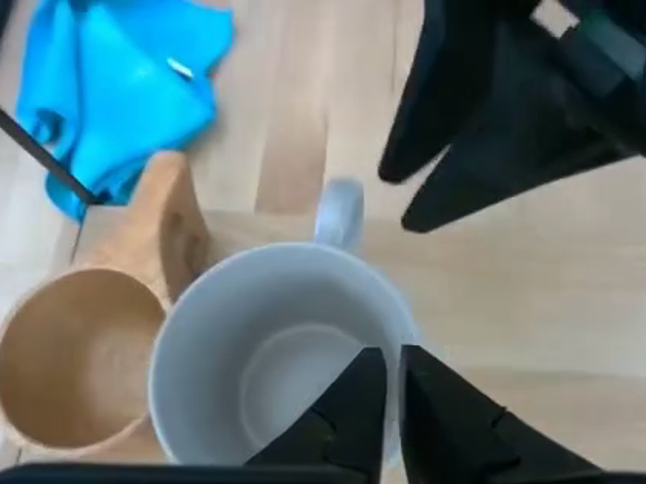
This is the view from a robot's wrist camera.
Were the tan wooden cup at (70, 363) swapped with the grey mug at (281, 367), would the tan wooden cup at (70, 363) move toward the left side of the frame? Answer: No
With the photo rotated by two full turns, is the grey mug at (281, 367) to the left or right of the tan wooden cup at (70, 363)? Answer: Right
